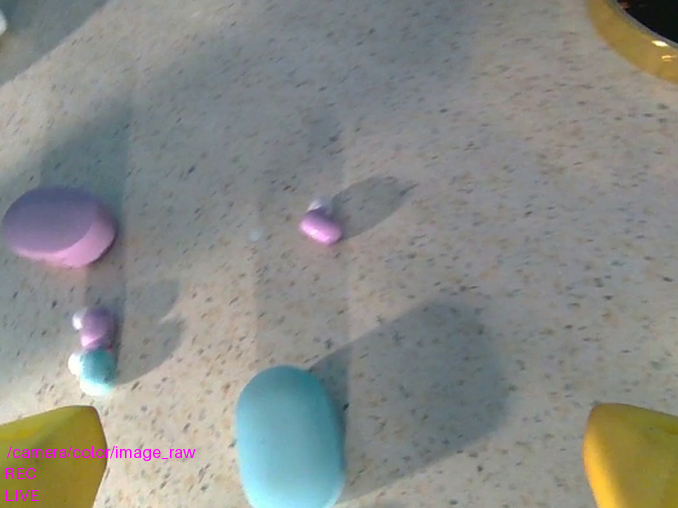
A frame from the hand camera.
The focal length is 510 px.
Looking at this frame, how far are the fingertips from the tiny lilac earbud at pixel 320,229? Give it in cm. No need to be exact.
16
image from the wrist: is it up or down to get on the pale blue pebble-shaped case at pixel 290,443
down
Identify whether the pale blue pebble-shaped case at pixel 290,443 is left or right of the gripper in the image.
left
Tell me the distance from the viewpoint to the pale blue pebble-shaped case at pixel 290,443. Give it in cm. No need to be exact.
19
